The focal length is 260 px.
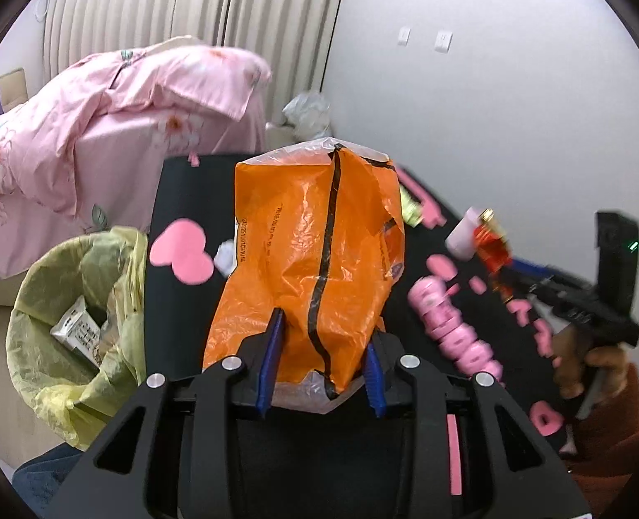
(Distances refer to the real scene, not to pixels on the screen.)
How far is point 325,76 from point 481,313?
223.3cm

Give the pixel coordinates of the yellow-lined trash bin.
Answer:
(72, 321)

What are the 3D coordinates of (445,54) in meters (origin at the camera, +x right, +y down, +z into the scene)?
(0.518, -0.833, 0.682)

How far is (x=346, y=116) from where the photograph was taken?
5.200 ft

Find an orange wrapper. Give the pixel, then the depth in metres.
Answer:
(312, 255), 0.117 metres

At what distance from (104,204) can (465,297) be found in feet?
2.217

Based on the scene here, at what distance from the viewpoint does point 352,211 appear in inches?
4.97

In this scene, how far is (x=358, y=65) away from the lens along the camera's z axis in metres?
1.304

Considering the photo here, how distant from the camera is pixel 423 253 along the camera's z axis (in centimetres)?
33.3

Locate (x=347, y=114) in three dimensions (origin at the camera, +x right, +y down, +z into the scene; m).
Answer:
(0.195, -1.017, 1.568)

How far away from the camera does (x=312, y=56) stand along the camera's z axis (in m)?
1.650

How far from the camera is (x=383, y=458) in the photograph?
0.454 feet

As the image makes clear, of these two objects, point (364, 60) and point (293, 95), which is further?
point (293, 95)

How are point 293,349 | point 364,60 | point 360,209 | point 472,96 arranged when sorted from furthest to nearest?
point 364,60 > point 472,96 > point 360,209 > point 293,349

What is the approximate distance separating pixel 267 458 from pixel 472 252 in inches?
14.99

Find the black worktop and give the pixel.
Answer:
[184,305]

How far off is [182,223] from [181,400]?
22.7 centimetres

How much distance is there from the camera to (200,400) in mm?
58

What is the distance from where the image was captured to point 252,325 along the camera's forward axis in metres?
0.117

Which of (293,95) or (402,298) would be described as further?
(293,95)
